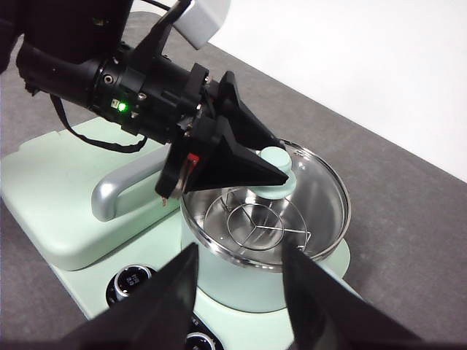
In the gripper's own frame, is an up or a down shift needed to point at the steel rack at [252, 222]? down
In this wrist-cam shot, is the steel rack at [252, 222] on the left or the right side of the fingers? right
